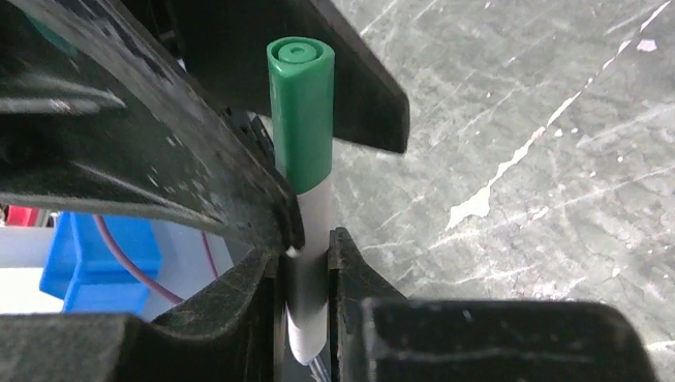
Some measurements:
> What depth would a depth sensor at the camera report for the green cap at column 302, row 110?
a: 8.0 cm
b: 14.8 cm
a: 8.0 cm
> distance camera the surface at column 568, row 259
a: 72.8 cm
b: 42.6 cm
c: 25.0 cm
c: 25.0 cm
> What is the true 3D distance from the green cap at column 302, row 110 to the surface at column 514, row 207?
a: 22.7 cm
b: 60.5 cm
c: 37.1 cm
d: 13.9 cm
a: 22.7 cm
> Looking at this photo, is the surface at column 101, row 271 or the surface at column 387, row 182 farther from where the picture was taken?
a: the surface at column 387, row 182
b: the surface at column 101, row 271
b: the surface at column 101, row 271
